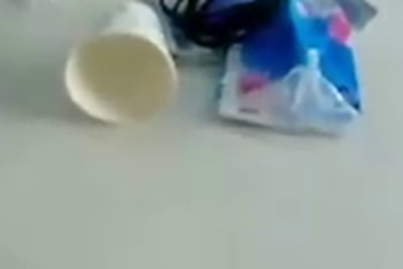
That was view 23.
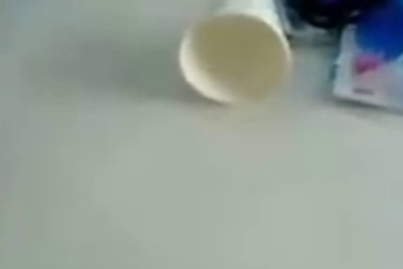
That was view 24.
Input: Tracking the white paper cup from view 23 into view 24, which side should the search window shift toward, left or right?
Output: right
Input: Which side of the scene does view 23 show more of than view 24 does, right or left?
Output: right
